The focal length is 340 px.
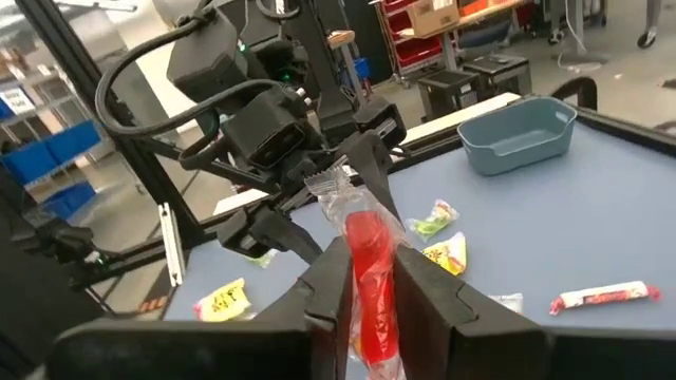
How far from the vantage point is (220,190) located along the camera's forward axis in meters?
3.175

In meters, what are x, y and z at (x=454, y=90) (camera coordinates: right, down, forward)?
(0.717, -0.633, 2.139)

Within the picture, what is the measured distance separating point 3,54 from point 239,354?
4645mm

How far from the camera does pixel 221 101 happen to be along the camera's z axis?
0.258 metres

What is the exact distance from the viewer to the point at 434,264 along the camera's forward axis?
8.5 centimetres

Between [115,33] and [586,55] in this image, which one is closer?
[586,55]

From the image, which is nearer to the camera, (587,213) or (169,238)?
(587,213)

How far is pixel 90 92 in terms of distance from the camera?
53.0cm

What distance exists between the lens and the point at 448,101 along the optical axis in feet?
7.251

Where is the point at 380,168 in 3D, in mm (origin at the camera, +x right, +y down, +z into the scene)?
(32, -18, 273)

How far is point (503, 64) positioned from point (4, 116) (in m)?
4.101

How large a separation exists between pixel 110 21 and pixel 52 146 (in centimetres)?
200.8

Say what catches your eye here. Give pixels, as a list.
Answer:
- red clear-wrapped candy (370,277)

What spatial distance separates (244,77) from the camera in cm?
26.5

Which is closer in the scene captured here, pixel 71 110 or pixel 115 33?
pixel 71 110

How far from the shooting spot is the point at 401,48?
149.61 inches

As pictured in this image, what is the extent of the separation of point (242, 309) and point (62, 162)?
374.5cm

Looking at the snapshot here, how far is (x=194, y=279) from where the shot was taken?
56.3 centimetres
